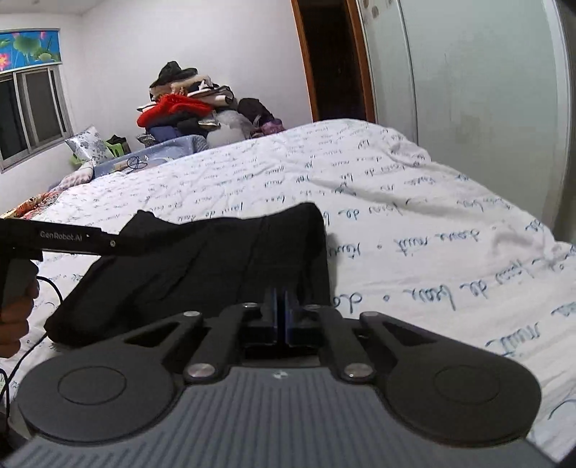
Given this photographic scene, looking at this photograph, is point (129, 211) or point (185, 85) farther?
point (185, 85)

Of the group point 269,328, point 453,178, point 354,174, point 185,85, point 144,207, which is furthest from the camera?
point 185,85

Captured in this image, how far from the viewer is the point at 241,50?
236.3 centimetres

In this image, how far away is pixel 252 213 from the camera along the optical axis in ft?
1.18

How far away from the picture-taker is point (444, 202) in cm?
26.4

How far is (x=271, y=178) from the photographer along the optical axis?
0.46 m

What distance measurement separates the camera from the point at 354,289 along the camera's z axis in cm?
20.0

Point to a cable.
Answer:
(137, 162)

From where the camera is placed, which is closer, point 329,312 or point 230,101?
point 329,312

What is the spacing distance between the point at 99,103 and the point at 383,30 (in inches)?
126.22

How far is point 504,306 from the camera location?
13.5 centimetres

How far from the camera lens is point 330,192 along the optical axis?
35.9cm

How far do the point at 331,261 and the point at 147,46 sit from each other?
3.33 meters

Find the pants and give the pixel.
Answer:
(201, 263)

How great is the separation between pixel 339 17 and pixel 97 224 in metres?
3.42

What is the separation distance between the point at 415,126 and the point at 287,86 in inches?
79.94

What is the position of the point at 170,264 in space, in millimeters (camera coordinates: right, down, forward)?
(-104, 31, 235)

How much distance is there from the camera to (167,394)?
4.5 cm

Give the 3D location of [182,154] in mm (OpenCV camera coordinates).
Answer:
(-548, -422, 1370)
